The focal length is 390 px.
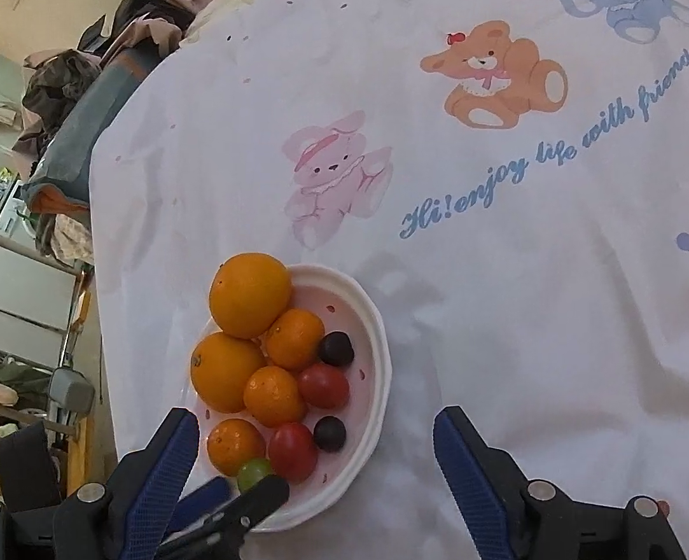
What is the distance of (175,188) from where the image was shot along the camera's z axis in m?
0.484

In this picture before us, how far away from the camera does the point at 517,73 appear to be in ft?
0.832

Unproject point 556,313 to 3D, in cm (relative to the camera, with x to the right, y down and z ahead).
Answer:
(11.2, 1.5, 18.4)

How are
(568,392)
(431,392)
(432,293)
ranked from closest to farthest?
1. (568,392)
2. (431,392)
3. (432,293)

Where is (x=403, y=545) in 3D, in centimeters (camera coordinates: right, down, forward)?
(3.5, 14.6, 18.0)

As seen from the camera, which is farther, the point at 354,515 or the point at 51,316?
the point at 51,316

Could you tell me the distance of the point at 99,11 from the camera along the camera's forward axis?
3.341 ft

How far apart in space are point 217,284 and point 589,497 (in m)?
0.264

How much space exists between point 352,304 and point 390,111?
180mm

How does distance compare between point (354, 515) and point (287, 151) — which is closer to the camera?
point (354, 515)

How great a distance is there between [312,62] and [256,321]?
0.339 meters

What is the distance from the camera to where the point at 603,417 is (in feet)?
0.492

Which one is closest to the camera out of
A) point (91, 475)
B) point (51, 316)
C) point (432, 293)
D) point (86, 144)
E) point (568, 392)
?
point (568, 392)

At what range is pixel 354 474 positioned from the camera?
0.196 metres

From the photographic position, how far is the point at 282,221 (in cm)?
34.7

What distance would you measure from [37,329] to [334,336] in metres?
2.552

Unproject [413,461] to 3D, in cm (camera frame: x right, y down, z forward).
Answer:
(4.1, 10.1, 20.3)

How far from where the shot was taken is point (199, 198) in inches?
17.31

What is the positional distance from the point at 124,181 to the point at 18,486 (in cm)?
47.5

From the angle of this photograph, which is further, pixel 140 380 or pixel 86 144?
pixel 86 144

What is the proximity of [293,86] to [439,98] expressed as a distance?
20.9 cm

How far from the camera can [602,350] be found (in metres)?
0.163

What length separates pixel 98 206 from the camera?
18.62 inches
